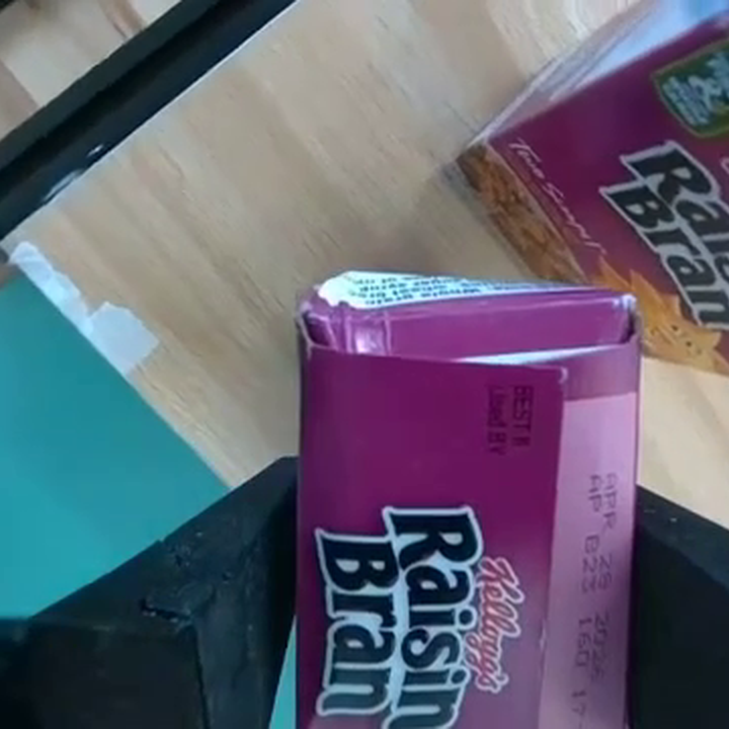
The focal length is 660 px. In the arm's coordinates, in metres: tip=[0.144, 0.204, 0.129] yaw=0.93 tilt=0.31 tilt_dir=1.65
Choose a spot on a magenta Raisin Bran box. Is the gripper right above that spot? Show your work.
Magenta Raisin Bran box: pixel (460, 507)
Going straight down, the gripper lands at: (435, 485)
Error right in the picture ~ -0.011 m (measured in the arm's xy plane; from this camera angle, the point appears right of the landing spot)
Error up in the picture ~ 0.011 m (measured in the arm's xy plane; from this camera angle, the point appears below the landing spot)
Picture right, in the arm's axes = (cos(yaw), sin(yaw)) = (cos(0.93), sin(0.93)) = (0.598, 0.802)
Picture up, in the arm's axes = (-sin(yaw), cos(yaw)) = (-0.802, 0.598)
Move = error right * picture right + error up * picture up = -0.011 * (0.598, 0.802) + 0.011 * (-0.802, 0.598) = (-0.015, -0.002) m
Target = tip + move = (0.144, 0.204) + (-0.015, -0.002) = (0.129, 0.202) m
Length of the move = sqrt((-0.015)**2 + (-0.002)**2) = 0.015 m
Lined up (within 0.02 m)? 0.015 < 0.02, so yes
